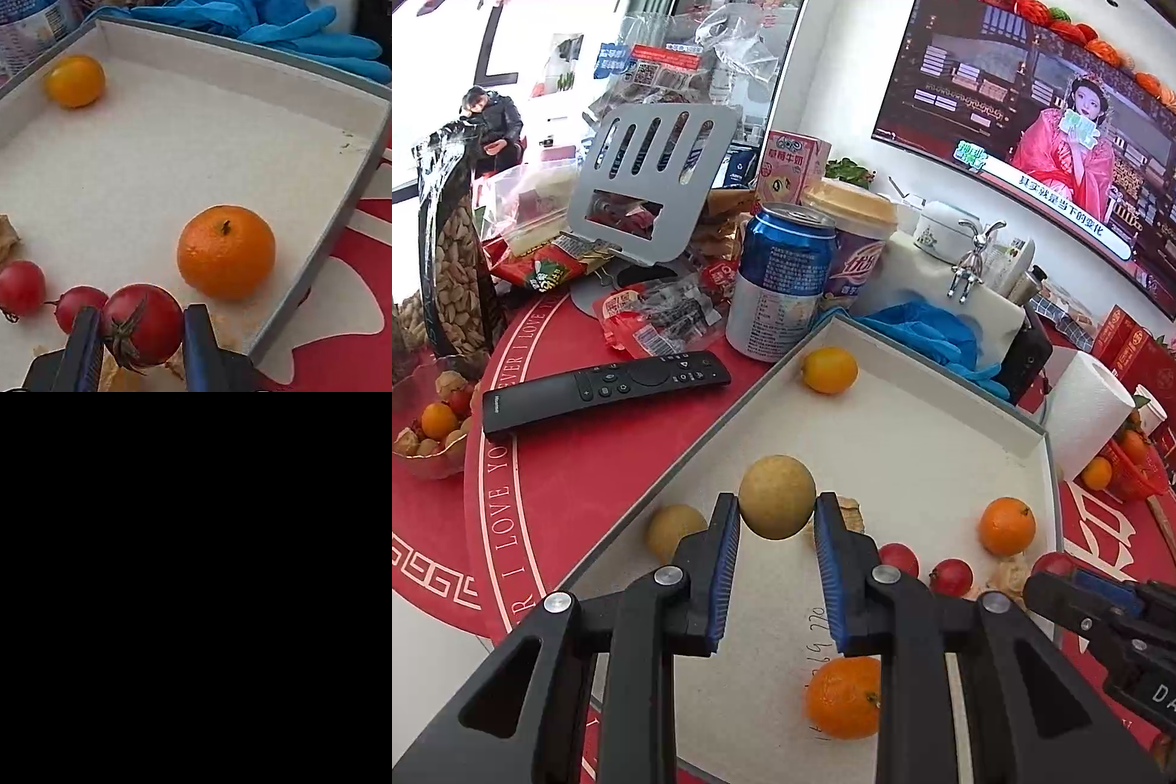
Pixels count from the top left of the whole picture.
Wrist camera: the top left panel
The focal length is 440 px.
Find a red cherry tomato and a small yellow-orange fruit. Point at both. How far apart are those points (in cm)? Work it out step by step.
Red cherry tomato: pixel (140, 313), depth: about 10.9 cm
Small yellow-orange fruit: pixel (74, 81), depth: about 25.8 cm
Difference across the image: about 11.1 cm
Depth difference = 25.8 - 10.9 = 14.9 cm
Straight-line distance = sqrt(difference across the image^2 + depth difference^2) = sqrt(11.1^2 + 14.9^2) = 18.6 cm
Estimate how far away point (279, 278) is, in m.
0.17
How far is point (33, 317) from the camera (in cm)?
18.7
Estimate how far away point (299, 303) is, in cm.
16.6
